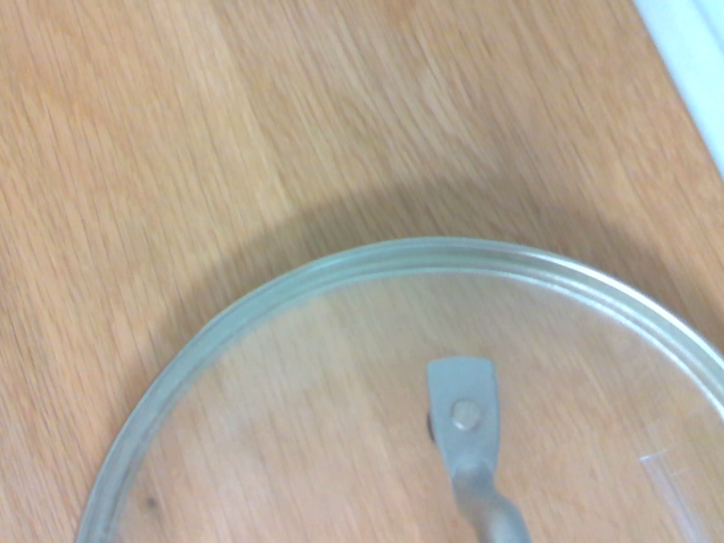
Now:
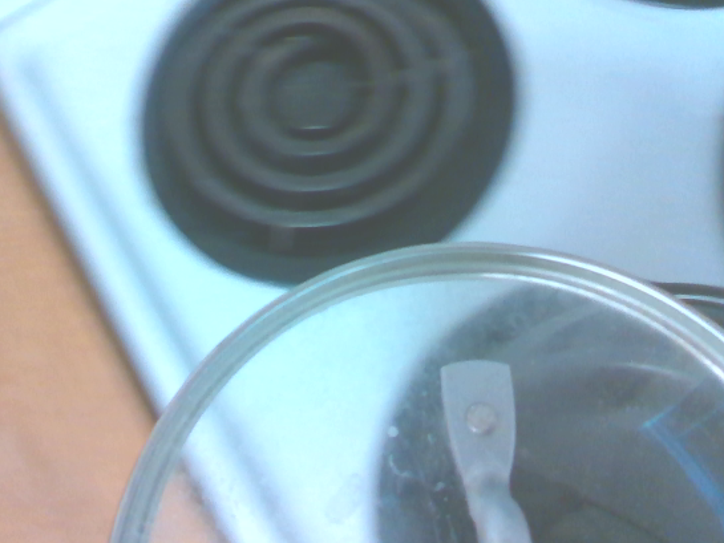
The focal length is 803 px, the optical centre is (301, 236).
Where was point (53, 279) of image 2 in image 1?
out of view
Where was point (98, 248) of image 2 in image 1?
out of view
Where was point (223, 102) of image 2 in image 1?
out of view
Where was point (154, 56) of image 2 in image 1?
out of view
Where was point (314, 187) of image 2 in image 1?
out of view
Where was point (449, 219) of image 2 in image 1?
out of view
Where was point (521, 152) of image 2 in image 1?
out of view
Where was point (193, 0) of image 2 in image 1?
out of view
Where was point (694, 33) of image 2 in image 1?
out of view
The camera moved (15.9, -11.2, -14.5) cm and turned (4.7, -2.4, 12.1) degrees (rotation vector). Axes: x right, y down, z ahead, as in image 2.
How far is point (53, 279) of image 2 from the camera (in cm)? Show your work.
Same point in image 1: out of view, so can't triangulate
Depth by eye ≈ 36.6 cm
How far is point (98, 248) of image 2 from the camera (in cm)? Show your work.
Same point in image 1: out of view, so can't triangulate
Depth by eye ≈ 37.0 cm
